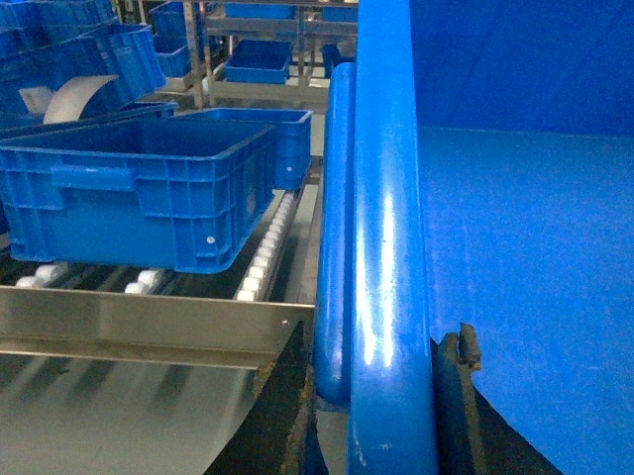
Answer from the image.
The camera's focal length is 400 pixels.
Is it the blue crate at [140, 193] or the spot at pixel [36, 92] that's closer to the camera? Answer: the blue crate at [140, 193]
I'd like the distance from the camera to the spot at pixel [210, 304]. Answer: 0.502 m
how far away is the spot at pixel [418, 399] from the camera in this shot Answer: 0.073 m
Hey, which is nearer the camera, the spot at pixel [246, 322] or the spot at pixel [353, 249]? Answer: the spot at pixel [353, 249]
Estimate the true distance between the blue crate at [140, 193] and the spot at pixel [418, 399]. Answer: 0.552 m
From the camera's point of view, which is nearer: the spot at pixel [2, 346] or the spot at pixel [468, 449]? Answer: the spot at pixel [468, 449]
